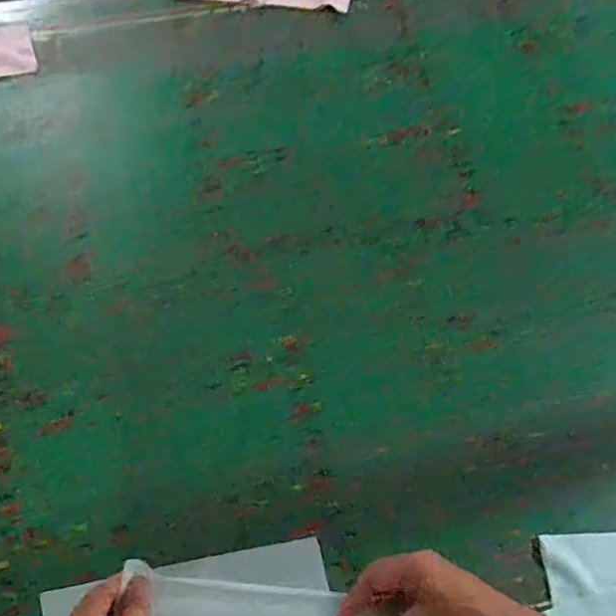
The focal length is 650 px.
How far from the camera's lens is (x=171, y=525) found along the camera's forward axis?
0.70m

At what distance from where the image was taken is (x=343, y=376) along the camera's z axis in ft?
2.63

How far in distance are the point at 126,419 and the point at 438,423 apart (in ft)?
1.24

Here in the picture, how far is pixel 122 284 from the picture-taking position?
2.737ft

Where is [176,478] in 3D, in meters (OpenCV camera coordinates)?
(-0.155, 0.202, 0.726)

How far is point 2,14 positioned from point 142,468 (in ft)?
2.66

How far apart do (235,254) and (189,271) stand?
62 millimetres

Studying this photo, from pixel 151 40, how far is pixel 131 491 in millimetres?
699

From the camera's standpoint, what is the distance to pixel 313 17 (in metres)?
1.09

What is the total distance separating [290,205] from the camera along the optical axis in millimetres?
874

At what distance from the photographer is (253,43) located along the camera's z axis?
104.7 cm

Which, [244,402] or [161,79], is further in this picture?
[161,79]

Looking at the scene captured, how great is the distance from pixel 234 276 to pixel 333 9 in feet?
1.65

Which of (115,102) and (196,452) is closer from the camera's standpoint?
(196,452)

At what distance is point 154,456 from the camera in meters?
0.73

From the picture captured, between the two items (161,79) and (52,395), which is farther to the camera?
(161,79)

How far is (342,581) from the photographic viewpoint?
0.63 meters

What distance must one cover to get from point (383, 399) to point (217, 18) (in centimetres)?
65.6

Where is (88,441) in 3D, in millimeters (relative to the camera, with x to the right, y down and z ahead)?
(-254, 156, 718)

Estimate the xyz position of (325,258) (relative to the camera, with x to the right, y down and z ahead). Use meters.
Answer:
(0.020, -0.054, 0.846)

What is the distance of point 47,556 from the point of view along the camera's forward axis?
0.63m
